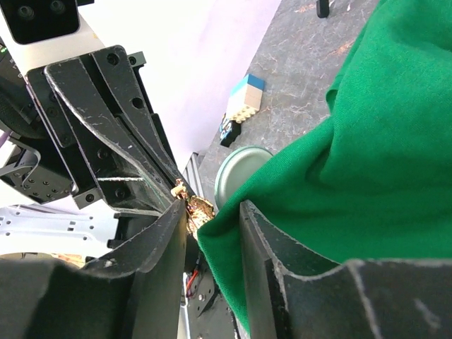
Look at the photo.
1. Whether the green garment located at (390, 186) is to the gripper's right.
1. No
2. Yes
2
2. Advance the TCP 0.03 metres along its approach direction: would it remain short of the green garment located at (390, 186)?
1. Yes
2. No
2
